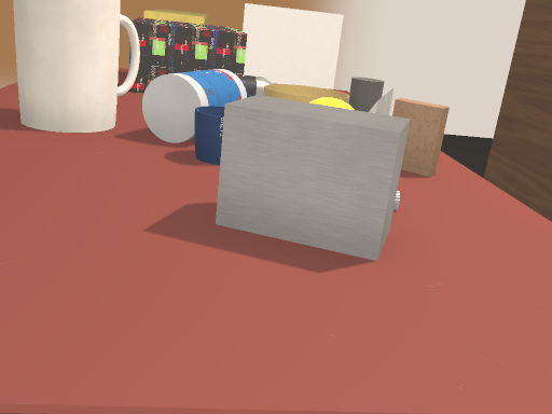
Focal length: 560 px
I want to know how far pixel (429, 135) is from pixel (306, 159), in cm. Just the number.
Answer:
24.0
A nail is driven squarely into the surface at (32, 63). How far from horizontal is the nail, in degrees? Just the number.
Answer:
1
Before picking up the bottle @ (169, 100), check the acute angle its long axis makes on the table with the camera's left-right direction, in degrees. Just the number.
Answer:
69
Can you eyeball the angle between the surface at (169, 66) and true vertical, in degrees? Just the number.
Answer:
0
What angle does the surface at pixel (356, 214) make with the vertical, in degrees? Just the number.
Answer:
0
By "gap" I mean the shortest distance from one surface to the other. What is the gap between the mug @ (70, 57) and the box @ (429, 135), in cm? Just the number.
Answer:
28.2
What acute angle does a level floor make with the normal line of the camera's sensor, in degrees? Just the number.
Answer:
19
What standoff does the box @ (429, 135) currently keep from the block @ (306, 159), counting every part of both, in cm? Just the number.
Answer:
17.3
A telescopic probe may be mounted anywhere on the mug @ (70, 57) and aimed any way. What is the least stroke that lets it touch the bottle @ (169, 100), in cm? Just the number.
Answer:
3.9
